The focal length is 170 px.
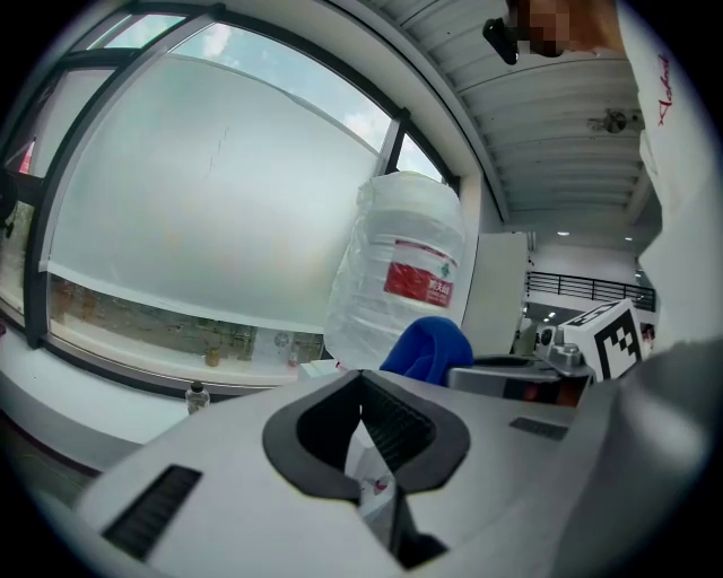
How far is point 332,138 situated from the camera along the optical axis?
0.794m

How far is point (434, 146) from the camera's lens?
4.213ft

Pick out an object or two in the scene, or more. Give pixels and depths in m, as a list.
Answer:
- cloth (427, 344): 0.167 m

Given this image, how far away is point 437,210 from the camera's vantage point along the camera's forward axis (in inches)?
11.42

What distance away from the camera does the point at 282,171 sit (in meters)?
0.680

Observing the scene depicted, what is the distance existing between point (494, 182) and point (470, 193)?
53.3cm

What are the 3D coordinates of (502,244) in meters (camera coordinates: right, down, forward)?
(1.141, -0.357, 1.133)

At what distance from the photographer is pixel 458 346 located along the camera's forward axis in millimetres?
147

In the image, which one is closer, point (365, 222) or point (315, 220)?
point (365, 222)

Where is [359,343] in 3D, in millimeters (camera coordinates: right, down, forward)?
(-3, 99, 293)

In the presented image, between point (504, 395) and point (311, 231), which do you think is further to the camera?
point (311, 231)

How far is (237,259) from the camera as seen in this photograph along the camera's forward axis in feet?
2.073

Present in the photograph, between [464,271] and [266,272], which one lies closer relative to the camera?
[266,272]

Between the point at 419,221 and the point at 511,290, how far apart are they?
124.9cm

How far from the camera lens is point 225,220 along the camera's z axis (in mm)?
578

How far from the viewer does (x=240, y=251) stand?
2.078ft

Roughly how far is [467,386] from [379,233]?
26.8 centimetres

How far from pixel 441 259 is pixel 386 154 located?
1.076 meters
